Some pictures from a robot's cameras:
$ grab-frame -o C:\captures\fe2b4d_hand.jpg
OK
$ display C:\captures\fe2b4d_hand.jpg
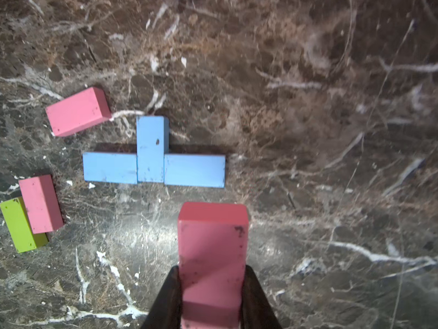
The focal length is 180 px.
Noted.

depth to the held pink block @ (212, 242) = 73 mm.
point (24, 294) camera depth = 227 mm.
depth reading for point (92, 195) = 203 mm.
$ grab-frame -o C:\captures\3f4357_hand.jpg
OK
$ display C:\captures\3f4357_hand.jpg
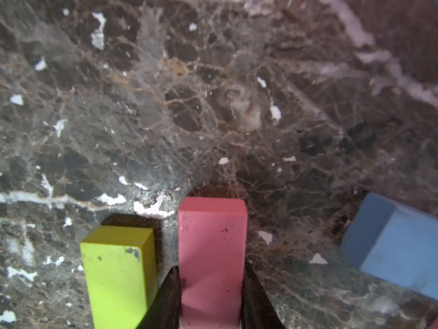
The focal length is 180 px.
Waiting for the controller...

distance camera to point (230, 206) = 78 mm.
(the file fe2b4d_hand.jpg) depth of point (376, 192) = 179 mm.
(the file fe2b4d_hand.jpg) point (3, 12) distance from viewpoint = 188 mm.
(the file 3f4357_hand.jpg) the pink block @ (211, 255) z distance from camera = 77 mm.
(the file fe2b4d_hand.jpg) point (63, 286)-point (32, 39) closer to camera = Point (32, 39).
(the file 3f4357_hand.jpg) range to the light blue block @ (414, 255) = 75 mm.
